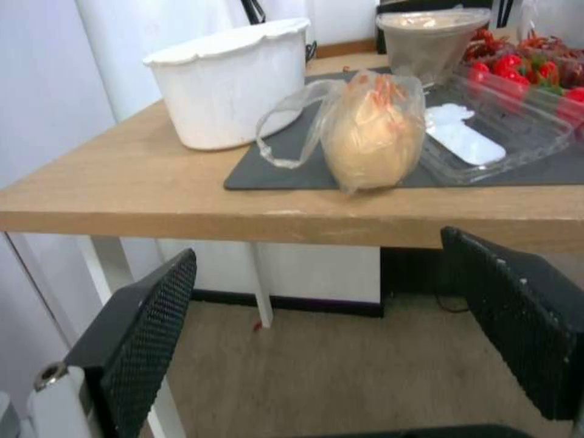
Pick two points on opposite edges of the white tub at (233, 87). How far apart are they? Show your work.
Real span ≈ 18.3 cm
Endpoints: (166, 105), (304, 68)
Apparent span = √((304 − 166)² + (105 − 68)²) = 143 px
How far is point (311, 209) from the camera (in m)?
0.247
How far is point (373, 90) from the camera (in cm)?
23.7
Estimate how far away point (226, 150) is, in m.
0.383
